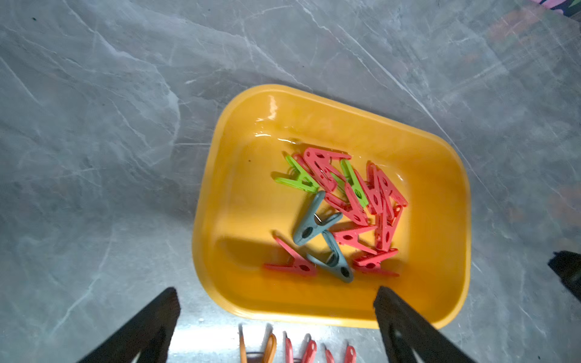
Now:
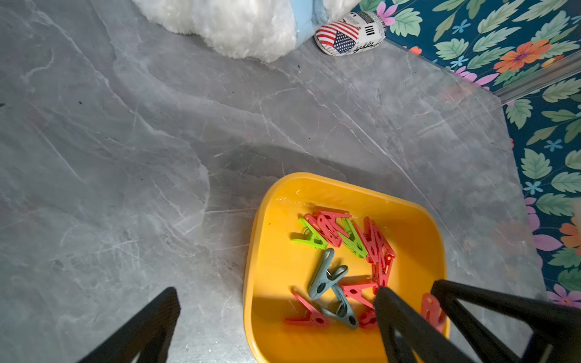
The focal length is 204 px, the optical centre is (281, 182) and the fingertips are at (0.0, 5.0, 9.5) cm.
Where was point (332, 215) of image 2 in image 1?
[326, 154]
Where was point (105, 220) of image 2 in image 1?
[64, 145]
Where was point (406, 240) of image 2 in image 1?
[422, 190]
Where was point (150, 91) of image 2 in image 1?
[111, 7]
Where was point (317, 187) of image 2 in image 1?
[302, 110]
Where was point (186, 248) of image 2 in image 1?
[152, 180]
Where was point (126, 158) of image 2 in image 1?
[85, 81]
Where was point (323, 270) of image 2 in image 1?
[311, 214]
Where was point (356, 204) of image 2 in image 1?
[357, 140]
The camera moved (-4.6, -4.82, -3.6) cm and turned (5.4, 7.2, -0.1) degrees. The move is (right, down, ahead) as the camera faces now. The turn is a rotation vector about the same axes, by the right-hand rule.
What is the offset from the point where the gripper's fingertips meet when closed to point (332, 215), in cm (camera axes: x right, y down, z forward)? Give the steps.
In image 1: (326, 154)
Lens distortion: small, but non-square pixels can throw off triangulation
Estimated depth ≈ 26.6 cm
Right of the camera ≈ 6.6 cm
Down from the camera ≈ 4.0 cm
Offset = (right, down, depth) − fingertips = (6.6, 4.0, 26.6) − (0.0, 5.0, 9.5) = (6.6, -1.0, 17.1) cm
Would closing now pinch that exact spot? no
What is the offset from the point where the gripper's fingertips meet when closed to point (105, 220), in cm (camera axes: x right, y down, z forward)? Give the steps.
In image 1: (64, 145)
Lens distortion: small
Without the rotation = (64, 145) rotated by (-5.4, -7.2, 0.1) degrees = (5, 160)
Shift in x = 5 − 105 = -100 px
Pixels from centre = 5 − 281 = -276 px
Depth = (focal length × move right − pixels from centre × move ahead) ÷ shift = (204 × (-4.6) − (-276) × (-3.6)) ÷ (-100) = (-938.4 − 993.6) ÷ (-100) = -1932 ÷ (-100) = 19.3 cm
Right of the camera ≈ -16.7 cm
Down from the camera ≈ 3.3 cm
Offset = (right, down, depth) − fingertips = (-16.7, 3.3, 19.3) − (0.0, 5.0, 9.5) = (-16.7, -1.7, 9.8) cm
Would closing now pinch that exact spot? no
